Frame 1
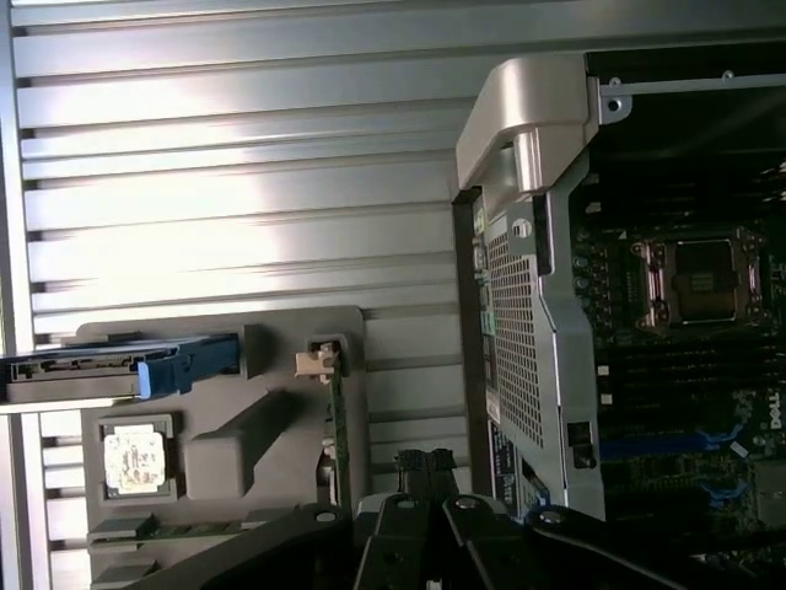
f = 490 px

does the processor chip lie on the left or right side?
left

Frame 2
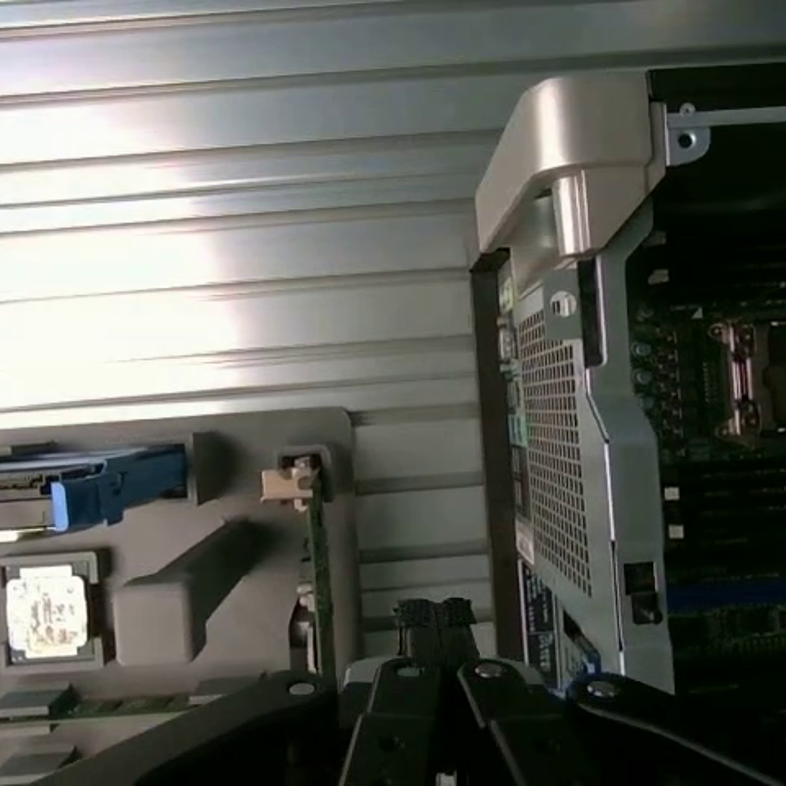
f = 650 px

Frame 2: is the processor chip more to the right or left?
left

